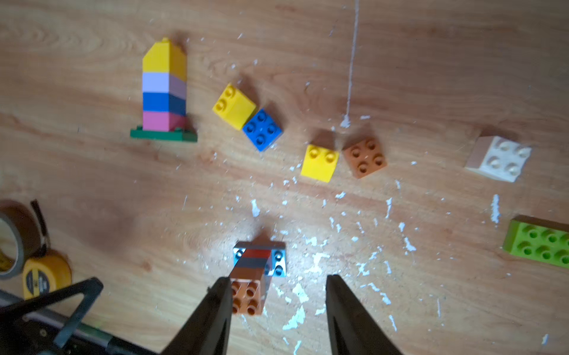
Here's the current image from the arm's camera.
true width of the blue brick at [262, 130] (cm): 3
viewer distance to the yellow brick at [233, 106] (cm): 21
